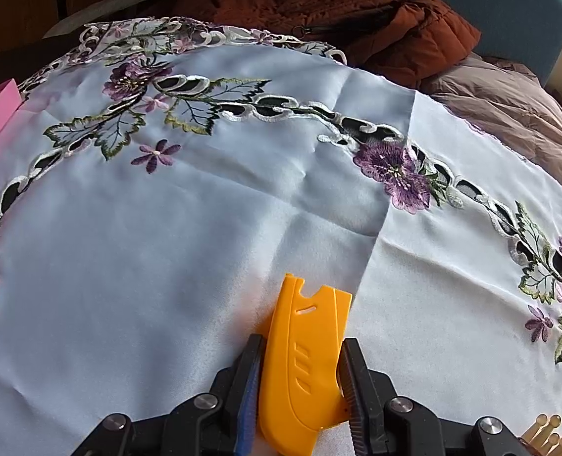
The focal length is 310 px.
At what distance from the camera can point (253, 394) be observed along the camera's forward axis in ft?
0.28

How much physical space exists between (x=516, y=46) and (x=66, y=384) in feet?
3.17

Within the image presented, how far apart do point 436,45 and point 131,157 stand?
49.7 centimetres

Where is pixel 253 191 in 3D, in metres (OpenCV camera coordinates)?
(-0.015, -0.020, 0.164)

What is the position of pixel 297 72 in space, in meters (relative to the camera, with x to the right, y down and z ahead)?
(0.013, -0.143, 0.253)

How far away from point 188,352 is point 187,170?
99 mm

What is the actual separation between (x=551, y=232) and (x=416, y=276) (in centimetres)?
18.5

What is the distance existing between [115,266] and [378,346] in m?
0.13

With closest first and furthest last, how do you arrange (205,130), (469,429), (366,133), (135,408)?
1. (469,429)
2. (135,408)
3. (205,130)
4. (366,133)

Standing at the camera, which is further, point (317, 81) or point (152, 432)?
point (317, 81)

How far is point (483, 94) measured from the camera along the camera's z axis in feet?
1.24

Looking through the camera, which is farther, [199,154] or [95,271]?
[199,154]

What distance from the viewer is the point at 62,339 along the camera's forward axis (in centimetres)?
10.2

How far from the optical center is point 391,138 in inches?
8.31

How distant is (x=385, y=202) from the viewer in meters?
0.17

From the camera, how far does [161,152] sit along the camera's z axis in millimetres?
170

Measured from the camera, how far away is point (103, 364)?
0.330 feet

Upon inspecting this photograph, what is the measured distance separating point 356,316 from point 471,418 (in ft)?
0.27

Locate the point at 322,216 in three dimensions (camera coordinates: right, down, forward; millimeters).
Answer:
(22, -6, 161)

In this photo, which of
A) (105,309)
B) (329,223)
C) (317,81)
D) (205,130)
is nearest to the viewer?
(105,309)

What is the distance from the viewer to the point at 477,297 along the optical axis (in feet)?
0.48

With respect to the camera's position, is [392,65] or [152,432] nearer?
[152,432]

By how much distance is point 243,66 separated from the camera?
0.25 m
